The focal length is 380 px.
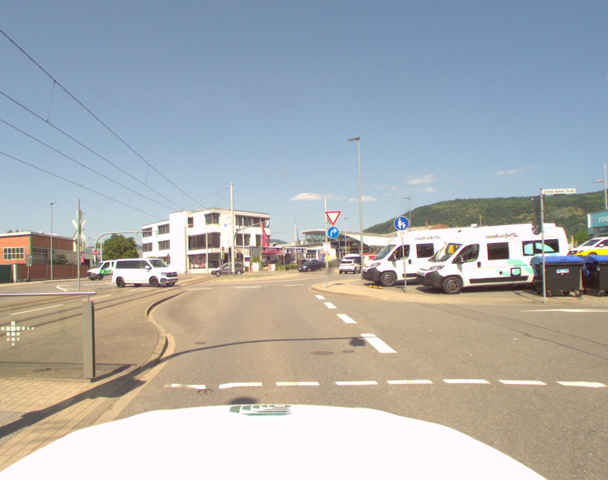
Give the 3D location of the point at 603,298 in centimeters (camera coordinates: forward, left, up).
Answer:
(1427, -1003, -202)

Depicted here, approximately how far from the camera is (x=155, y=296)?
1661 centimetres

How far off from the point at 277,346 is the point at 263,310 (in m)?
5.04

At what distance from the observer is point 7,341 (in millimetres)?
6363

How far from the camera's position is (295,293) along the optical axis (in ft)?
57.4

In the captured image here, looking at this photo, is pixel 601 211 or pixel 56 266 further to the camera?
pixel 56 266

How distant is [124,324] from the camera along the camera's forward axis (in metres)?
8.28

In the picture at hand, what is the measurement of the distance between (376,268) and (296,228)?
43112mm

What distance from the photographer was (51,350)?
5.77m

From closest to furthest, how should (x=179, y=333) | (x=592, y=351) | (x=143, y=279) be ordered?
(x=592, y=351), (x=179, y=333), (x=143, y=279)

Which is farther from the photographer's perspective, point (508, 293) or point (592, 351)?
point (508, 293)

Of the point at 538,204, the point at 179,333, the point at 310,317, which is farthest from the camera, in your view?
the point at 538,204

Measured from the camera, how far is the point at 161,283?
77.8 feet

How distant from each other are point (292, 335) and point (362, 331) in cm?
152

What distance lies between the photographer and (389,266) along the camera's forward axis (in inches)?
742

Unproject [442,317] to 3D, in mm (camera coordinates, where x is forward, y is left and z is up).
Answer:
(10295, -3505, -2000)

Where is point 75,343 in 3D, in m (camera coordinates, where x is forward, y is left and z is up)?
(6.40, 4.24, -1.88)

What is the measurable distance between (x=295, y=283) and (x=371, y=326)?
16.9 meters

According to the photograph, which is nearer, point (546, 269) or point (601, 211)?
point (546, 269)

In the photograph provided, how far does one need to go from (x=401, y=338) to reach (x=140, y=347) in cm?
476

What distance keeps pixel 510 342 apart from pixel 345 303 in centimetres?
686

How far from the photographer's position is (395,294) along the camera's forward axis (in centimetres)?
1602

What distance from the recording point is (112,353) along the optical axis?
574 cm
